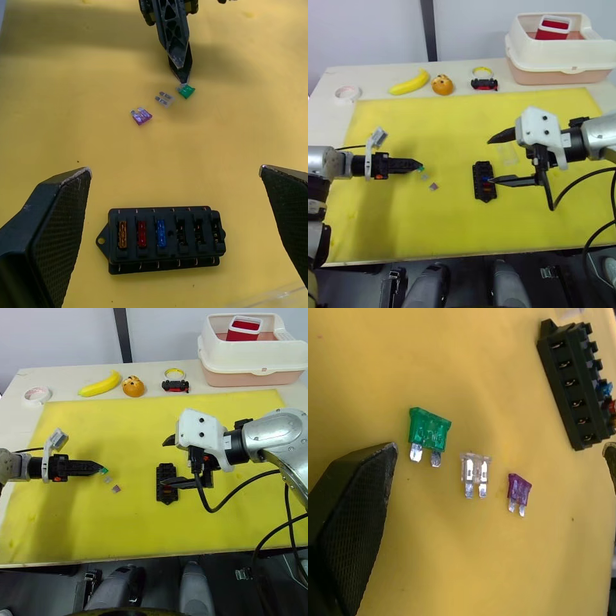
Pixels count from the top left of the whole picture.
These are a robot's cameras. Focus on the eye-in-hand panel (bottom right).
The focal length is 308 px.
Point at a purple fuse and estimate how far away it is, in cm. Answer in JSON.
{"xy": [519, 489], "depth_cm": 15.7}
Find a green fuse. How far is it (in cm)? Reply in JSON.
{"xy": [429, 433], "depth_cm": 11.2}
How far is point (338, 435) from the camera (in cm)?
8.8
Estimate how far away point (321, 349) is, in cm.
8.9
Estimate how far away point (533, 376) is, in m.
0.21
